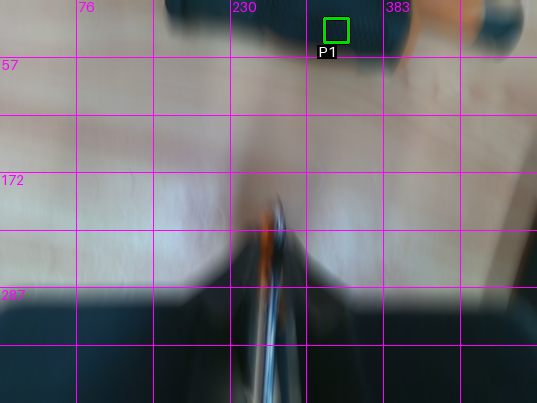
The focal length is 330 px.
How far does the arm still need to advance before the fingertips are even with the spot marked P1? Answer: 1.7 inches.
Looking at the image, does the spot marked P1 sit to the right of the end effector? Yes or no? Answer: Yes.
